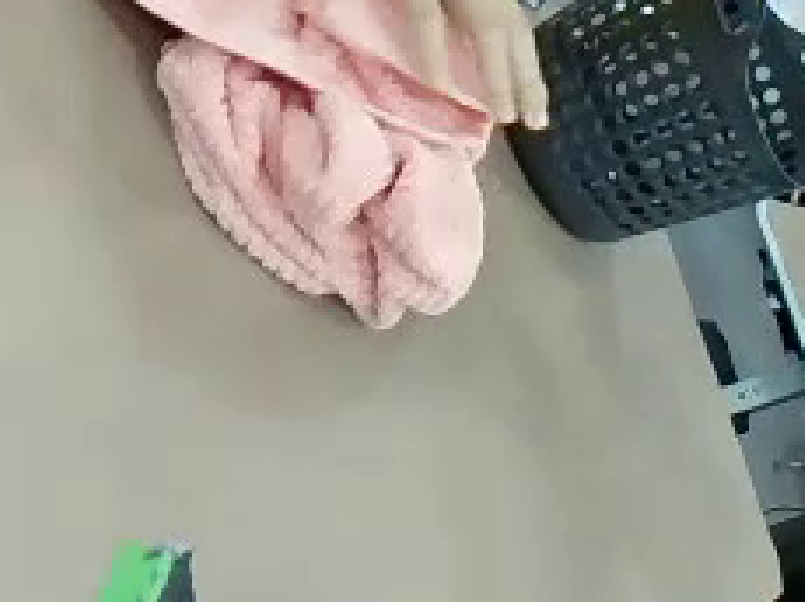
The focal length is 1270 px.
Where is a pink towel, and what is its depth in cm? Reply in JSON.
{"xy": [323, 152], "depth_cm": 69.1}
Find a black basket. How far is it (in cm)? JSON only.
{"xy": [687, 110], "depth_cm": 94.4}
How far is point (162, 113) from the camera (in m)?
0.646
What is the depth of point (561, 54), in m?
0.998
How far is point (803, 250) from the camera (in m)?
2.179
